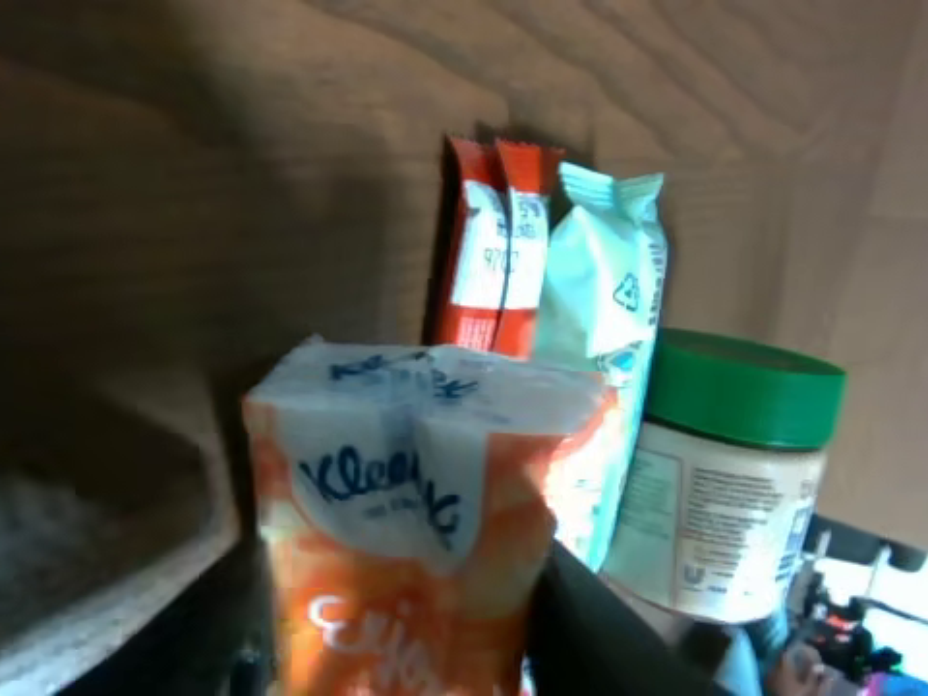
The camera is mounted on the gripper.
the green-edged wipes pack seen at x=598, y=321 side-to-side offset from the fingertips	right by 1.9 inches
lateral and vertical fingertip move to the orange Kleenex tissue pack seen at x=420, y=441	right by 0.2 inches, then up by 1.1 inches
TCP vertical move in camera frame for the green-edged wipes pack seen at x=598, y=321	up
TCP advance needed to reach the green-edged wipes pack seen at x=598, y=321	2.4 inches
